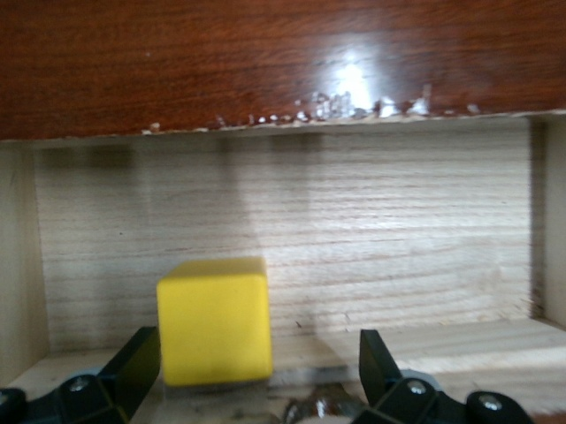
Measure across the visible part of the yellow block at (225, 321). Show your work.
Physical size ≈ 4.9 cm
Opposite edges: (159, 326), (270, 319)
Size in the image = √((270 − 159)² + (326 − 319)²) = 111 px
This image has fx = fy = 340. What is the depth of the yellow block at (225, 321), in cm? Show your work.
Distance = focal length × physical size / size in the image = 340 × 4.9 / 111 = 15.0 cm
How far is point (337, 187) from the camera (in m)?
0.201
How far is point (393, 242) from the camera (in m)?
0.205
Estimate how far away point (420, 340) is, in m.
0.193
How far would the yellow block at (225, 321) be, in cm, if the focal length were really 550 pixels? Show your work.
Distance = focal length × physical size / size in the image = 550 × 4.9 / 111 = 24.3 cm
